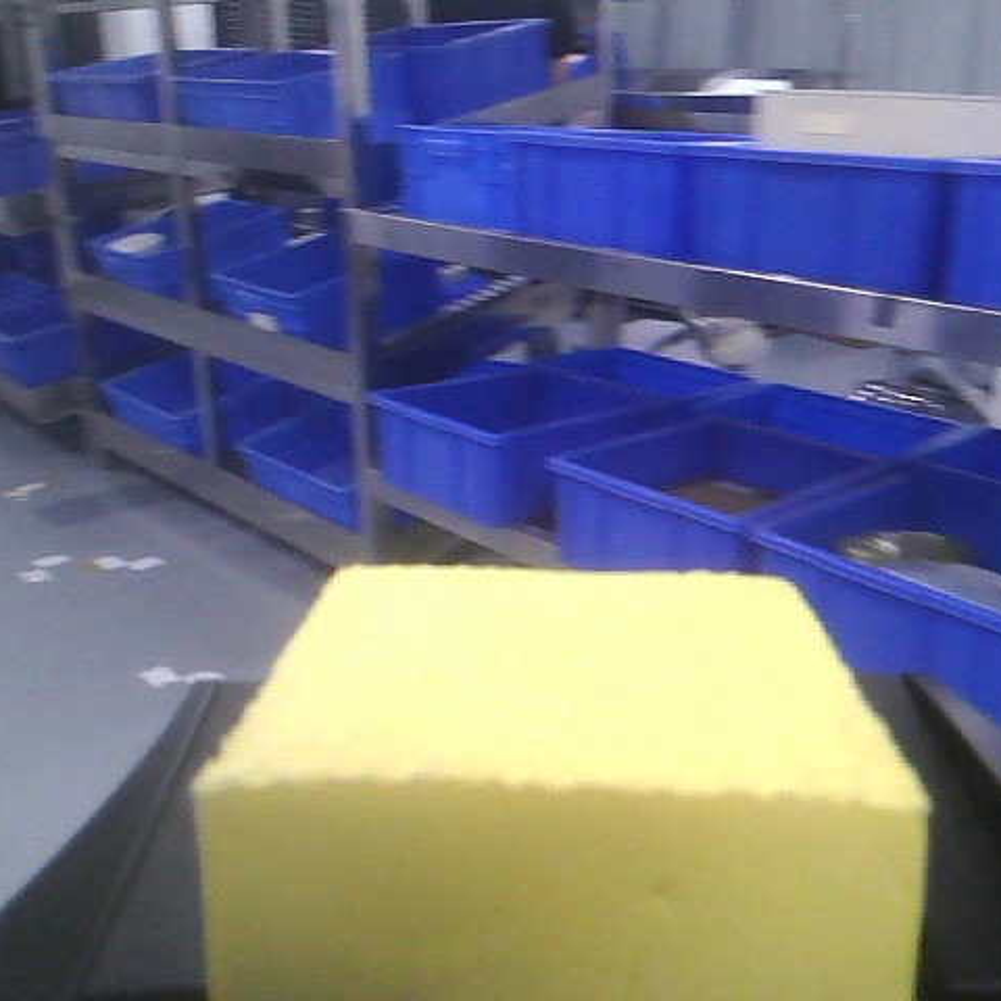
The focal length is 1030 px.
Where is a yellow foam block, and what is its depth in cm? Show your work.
Pixel: (562, 774)
Endpoints: (194, 783), (920, 783)
Apparent span = 920 - 194 = 726 px
True span ≈ 5.2 cm
Depth = focal length * true span / apparent span = 1030 * 5.2 / 726 = 7.4 cm
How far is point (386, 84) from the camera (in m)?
1.875
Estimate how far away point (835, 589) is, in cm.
123.2
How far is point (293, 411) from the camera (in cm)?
262.7
